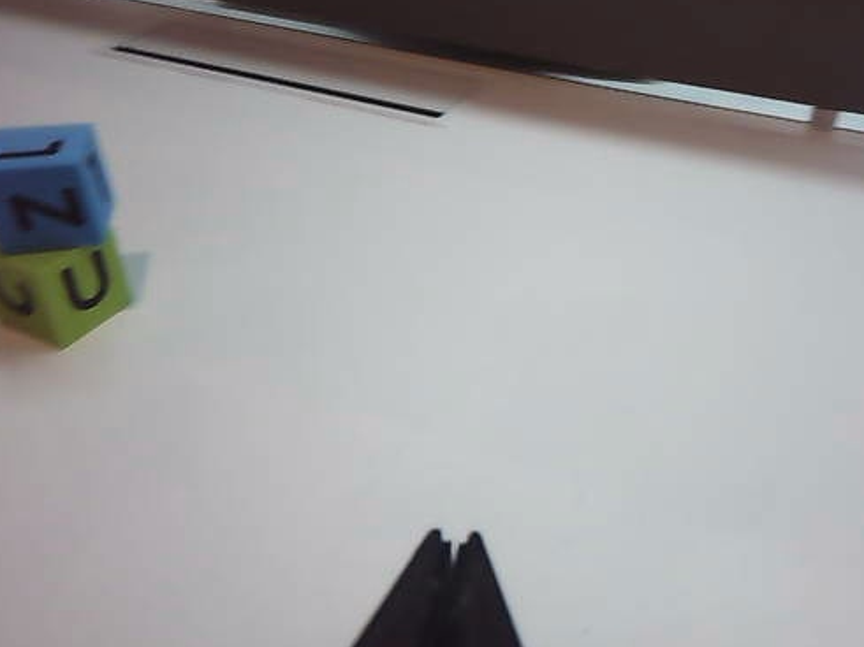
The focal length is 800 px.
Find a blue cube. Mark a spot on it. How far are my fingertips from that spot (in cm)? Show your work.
Where the fingertips would meet: at (457, 567), depth ≈ 9.6 cm
Blue cube: at (39, 174), depth ≈ 40.2 cm
Forward = object depth - fingertip depth = 40.2 - 9.6 = 30.6 cm
Right of the fingertips ≈ -23.7 cm
Down from the fingertips ≈ -7.8 cm
Straight-line distance = sqrt(forward^2 + right^2 + down^2) = sqrt(30.6^2 + (-23.7)^2 + (-7.8)^2) = 39.5 cm
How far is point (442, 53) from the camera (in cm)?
85.2
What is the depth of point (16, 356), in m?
0.431
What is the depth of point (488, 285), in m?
0.502
